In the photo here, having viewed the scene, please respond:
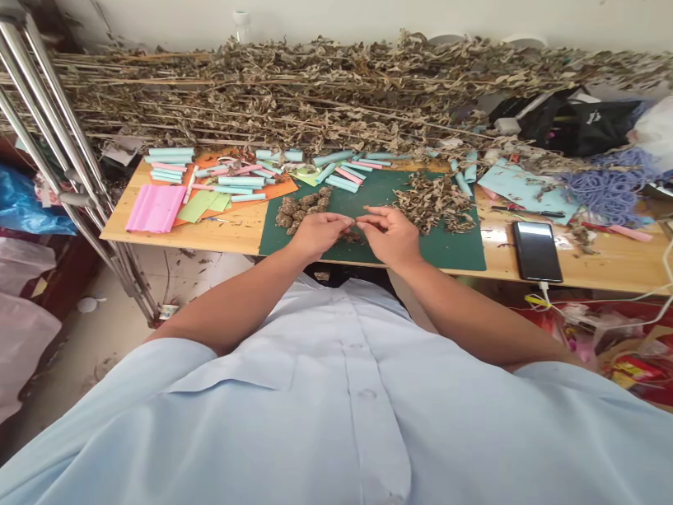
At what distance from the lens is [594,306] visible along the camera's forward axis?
973 mm

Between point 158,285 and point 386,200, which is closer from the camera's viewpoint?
point 386,200

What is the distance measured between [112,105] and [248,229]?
0.460 metres

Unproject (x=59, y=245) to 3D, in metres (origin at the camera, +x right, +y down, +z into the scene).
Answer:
(-1.057, -0.034, 0.856)

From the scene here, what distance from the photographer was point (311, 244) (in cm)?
42.2

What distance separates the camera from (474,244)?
575mm

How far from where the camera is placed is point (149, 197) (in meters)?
0.501

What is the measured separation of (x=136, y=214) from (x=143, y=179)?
0.121 m

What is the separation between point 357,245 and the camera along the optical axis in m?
0.536

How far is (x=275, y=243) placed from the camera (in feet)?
1.679

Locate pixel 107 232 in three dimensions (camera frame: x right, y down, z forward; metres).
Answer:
(-0.479, -0.055, 0.483)

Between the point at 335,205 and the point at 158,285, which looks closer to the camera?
the point at 335,205

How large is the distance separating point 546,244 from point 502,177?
7.99 inches

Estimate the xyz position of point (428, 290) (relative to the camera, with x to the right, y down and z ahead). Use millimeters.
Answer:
(135, 74, 424)

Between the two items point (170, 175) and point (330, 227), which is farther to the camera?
point (170, 175)

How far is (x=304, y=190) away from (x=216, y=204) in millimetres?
196

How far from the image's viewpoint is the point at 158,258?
1145 mm

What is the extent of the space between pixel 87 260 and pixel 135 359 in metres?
1.141

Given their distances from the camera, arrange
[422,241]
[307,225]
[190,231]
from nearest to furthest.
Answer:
[307,225]
[190,231]
[422,241]

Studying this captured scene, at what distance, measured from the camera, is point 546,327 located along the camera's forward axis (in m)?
0.821

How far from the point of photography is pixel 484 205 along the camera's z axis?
0.617 meters

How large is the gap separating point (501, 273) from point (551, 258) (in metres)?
0.107

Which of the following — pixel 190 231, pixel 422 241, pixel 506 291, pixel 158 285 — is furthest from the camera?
pixel 506 291
